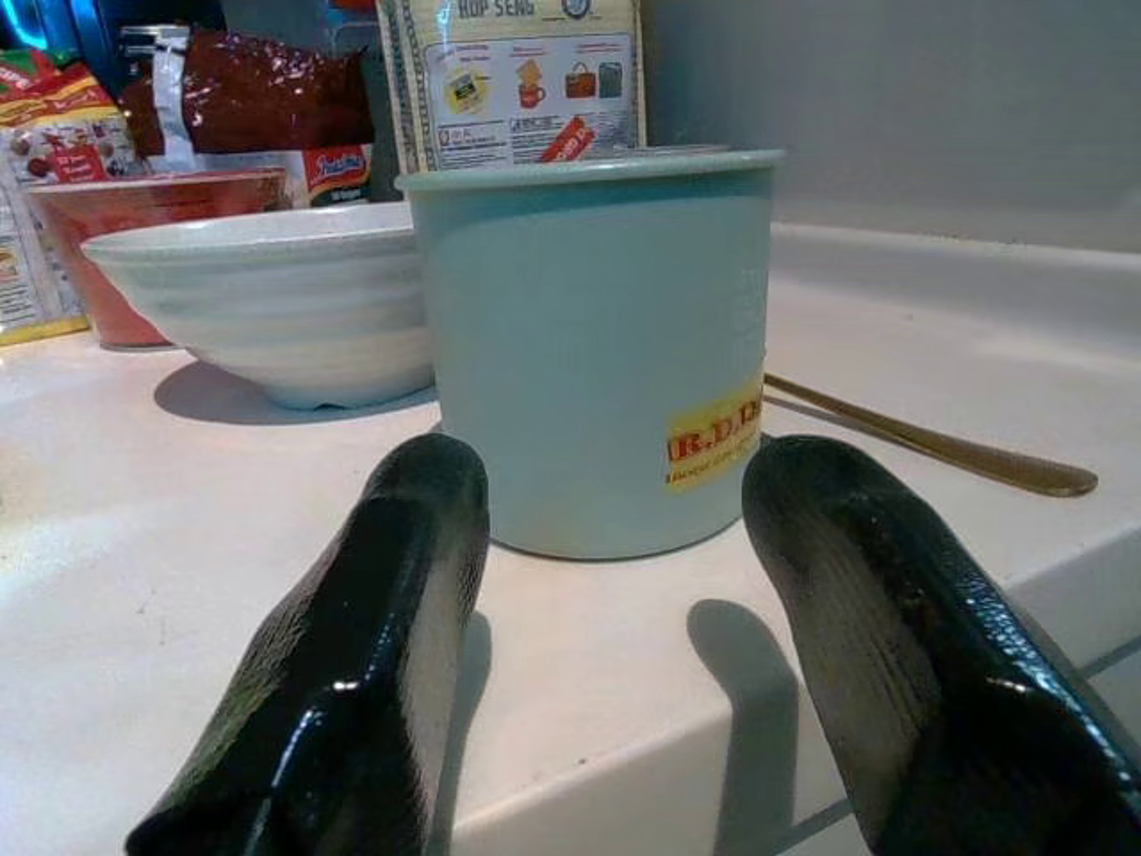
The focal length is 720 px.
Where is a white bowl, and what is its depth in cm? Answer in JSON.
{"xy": [298, 302], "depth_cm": 22.4}
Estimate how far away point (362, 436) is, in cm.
24.8
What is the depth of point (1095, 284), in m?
0.28
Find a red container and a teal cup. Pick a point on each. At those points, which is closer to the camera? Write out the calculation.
Red container: at (77, 213), depth ≈ 35.6 cm
Teal cup: at (596, 289), depth ≈ 13.7 cm
Compare the depths: 13.7 < 35.6
Closer: teal cup
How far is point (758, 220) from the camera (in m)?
0.14
